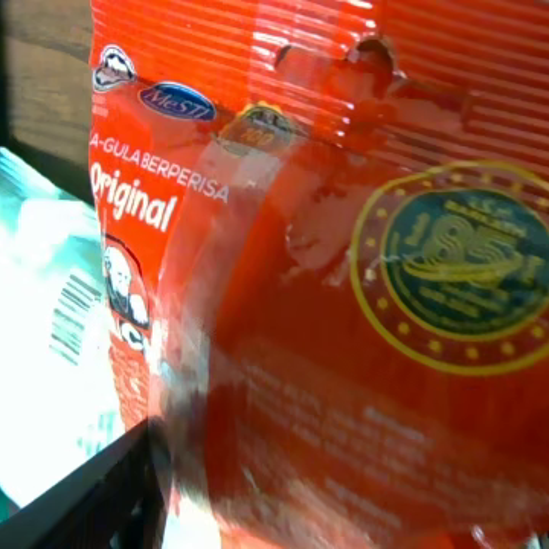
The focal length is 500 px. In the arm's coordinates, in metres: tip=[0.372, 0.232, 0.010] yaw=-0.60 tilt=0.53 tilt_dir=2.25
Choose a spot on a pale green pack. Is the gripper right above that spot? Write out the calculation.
Pale green pack: at (34, 336)
Where the gripper would land: (333, 454)
Gap right in the picture ~ -0.092 m
Gap up in the picture ~ 0.006 m
Picture right, in the arm's axes = (cos(yaw), sin(yaw)) = (cos(-0.60), sin(-0.60)) = (0.825, -0.565)
Picture up, in the arm's axes = (-sin(yaw), cos(yaw)) = (0.565, 0.825)
Move = gap right * picture right + gap up * picture up = -0.092 * (0.825, -0.565) + 0.006 * (0.565, 0.825) = (-0.073, 0.057) m
Goal = tip + move = (0.372, 0.232) + (-0.073, 0.057) = (0.299, 0.289) m
Distance to move = sqrt((-0.073)**2 + 0.057**2) = 0.093 m
Lined up (within 0.02 m)? 0.093 >= 0.02, so no
